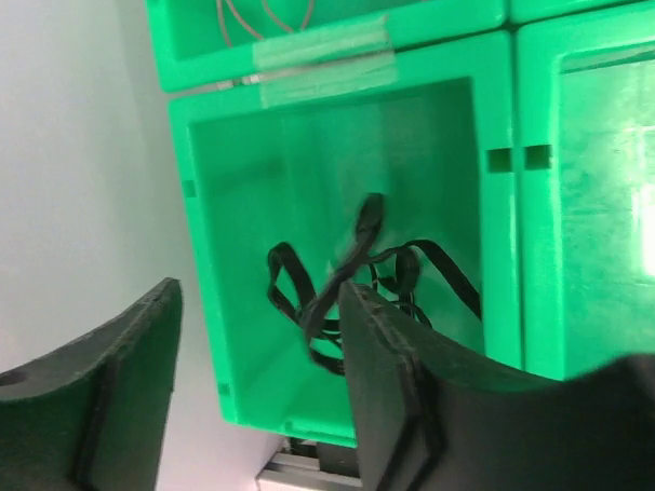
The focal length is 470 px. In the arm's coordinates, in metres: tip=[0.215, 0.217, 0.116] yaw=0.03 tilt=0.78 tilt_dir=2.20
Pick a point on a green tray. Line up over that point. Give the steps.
Green tray: pixel (284, 159)
Going straight down, the gripper lands at: (364, 227)
Offset right in the picture ≈ -0.039 m
Offset up in the picture ≈ 0.032 m
Picture right, in the arm's axes = (cos(yaw), sin(yaw)) = (cos(0.03), sin(0.03)) = (1.000, 0.030)
Picture up, in the arm's axes = (-sin(yaw), cos(yaw)) = (-0.030, 1.000)
Move = offset right × picture right + offset up × picture up = -0.039 × (1.000, 0.030) + 0.032 × (-0.030, 1.000) = (-0.040, 0.031) m
Target = tip + move = (0.215, 0.217) + (-0.040, 0.031) = (0.175, 0.248) m
Distance to move = √((-0.040)² + 0.031²) = 0.051 m
Lined up before the move (within 0.02 m)? 0.051 ≥ 0.02, so no
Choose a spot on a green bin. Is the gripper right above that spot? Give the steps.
Green bin: pixel (641, 182)
Going straight down, the gripper lands at: (364, 227)
Offset right in the picture ≈ 0.108 m
Offset up in the picture ≈ 0.030 m
Picture right, in the arm's axes = (cos(yaw), sin(yaw)) = (cos(0.03), sin(0.03)) = (1.000, 0.030)
Picture up, in the arm's axes = (-sin(yaw), cos(yaw)) = (-0.030, 1.000)
Move = offset right × picture right + offset up × picture up = 0.108 × (1.000, 0.030) + 0.030 × (-0.030, 1.000) = (0.107, 0.033) m
Target = tip + move = (0.215, 0.217) + (0.107, 0.033) = (0.322, 0.250) m
Distance to move = √(0.107² + 0.033²) = 0.112 m
Lined up (within 0.02 m)? 0.112 ≥ 0.02, so no
